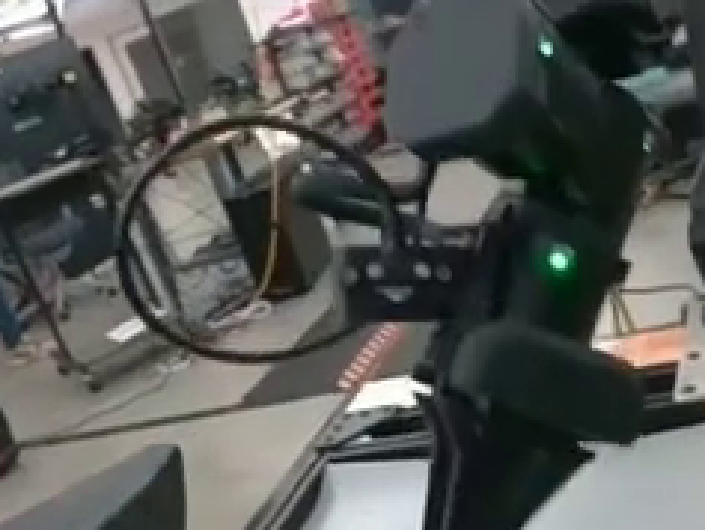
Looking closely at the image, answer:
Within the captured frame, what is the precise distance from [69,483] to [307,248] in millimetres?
1751

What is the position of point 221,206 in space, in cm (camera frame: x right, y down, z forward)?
(-63.8, -27.9, 479.4)

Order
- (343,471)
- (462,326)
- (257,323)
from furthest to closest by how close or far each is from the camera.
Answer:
(257,323)
(343,471)
(462,326)

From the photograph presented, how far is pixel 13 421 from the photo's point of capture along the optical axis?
421.6 cm

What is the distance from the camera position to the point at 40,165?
4.117m

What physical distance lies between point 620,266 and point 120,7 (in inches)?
208.56

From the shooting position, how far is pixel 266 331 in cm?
421.3

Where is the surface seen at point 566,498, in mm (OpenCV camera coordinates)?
(139, 152, 612)

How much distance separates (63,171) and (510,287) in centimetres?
394.3

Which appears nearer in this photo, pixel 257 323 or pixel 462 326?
pixel 462 326

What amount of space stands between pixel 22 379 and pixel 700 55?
4.659 m

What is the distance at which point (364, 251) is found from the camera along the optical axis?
38.0 cm

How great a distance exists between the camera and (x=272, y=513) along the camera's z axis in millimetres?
714

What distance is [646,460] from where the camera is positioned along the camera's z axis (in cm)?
62.0

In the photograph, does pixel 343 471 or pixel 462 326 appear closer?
pixel 462 326

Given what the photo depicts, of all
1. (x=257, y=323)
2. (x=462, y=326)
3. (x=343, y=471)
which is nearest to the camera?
(x=462, y=326)

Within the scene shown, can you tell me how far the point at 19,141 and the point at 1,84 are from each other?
9.24 inches

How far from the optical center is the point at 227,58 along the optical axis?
212.19 inches

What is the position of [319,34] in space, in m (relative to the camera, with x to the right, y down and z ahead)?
(-0.174, -1.256, 5.373)

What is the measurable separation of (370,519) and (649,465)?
0.650ft

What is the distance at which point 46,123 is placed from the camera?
4110 mm

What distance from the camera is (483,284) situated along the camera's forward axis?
0.381m
